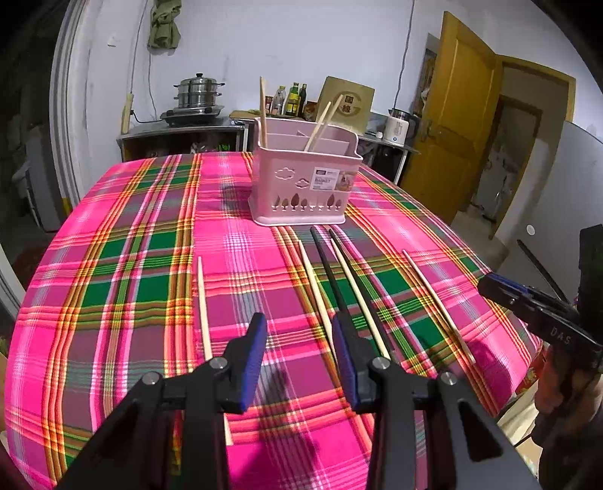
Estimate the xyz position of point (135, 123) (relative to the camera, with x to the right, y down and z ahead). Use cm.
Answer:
(-99.5, -82.7, 96.7)

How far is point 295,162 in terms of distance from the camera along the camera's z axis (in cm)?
27.5

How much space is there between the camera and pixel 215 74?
1118 millimetres

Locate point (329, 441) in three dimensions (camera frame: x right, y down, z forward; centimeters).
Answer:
(2.3, 13.3, 12.9)

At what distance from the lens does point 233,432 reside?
124 millimetres

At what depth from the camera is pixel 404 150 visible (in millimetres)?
1249

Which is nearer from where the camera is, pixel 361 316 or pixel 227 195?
pixel 361 316

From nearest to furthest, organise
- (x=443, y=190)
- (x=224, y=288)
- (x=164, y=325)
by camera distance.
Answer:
(x=164, y=325), (x=224, y=288), (x=443, y=190)

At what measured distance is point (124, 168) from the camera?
17.09 inches

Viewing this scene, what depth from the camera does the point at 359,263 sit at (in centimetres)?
29.1

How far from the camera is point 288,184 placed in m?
0.29

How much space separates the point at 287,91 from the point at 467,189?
180.0cm

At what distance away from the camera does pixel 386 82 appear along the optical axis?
1.31 meters

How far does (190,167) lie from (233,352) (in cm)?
50.3

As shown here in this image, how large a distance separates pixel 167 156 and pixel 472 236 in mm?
2989

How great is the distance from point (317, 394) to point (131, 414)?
143 mm

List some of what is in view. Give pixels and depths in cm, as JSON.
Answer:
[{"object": "plaid tablecloth", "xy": [132, 264], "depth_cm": 22.1}, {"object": "pink utensil basket", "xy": [303, 181], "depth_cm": 29.8}, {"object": "yellow door", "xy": [452, 113], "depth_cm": 116.7}, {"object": "steel pot", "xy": [198, 92], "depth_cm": 95.8}]

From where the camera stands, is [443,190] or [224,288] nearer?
[224,288]
